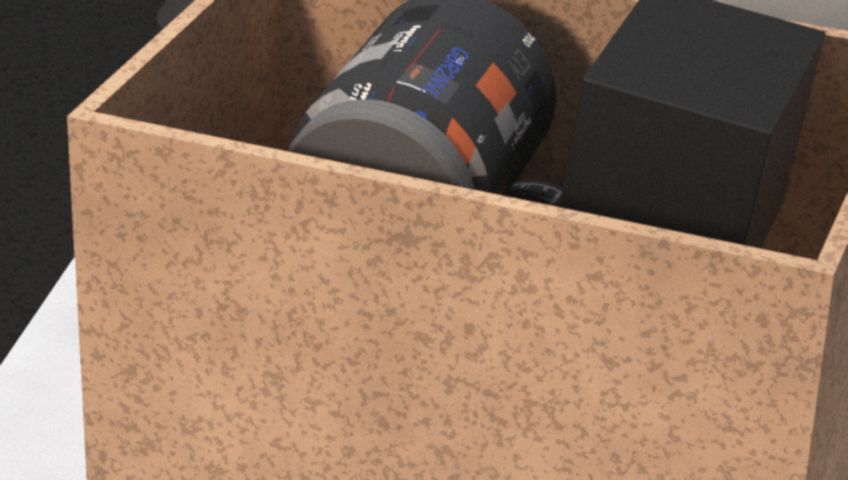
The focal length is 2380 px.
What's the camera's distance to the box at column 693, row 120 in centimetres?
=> 90
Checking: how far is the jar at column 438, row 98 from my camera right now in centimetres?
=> 94
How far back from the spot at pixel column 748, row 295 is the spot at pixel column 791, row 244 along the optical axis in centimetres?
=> 21
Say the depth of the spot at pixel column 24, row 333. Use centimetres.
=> 119
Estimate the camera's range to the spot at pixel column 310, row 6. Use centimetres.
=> 109
